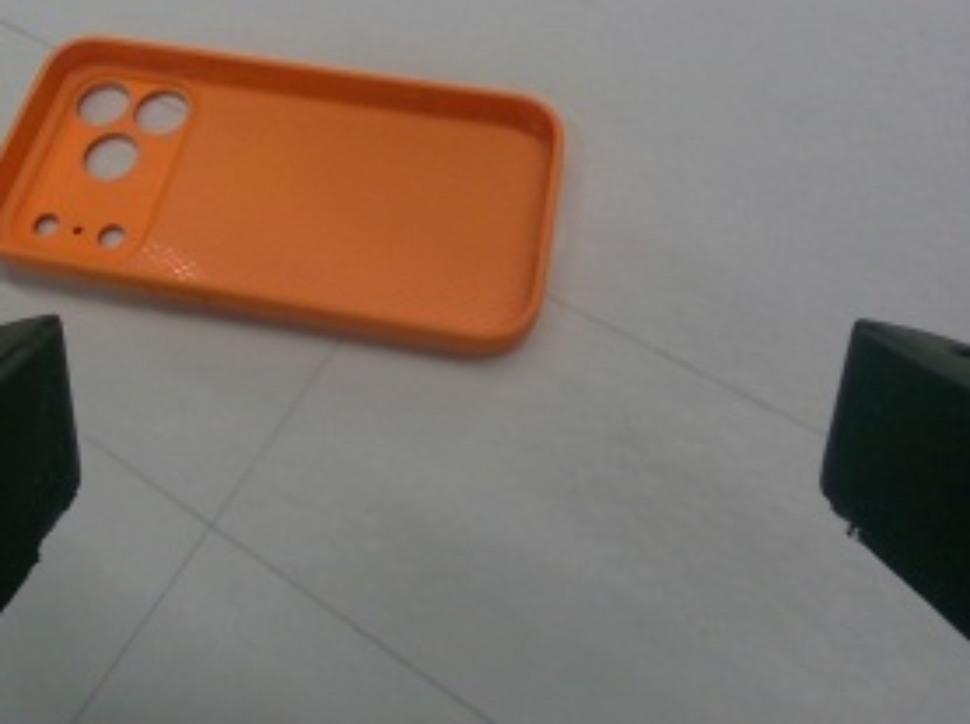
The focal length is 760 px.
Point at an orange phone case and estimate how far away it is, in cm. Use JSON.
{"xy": [334, 208], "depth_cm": 21.1}
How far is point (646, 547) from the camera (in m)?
0.17
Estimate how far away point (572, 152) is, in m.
0.21
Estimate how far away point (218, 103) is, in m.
0.23
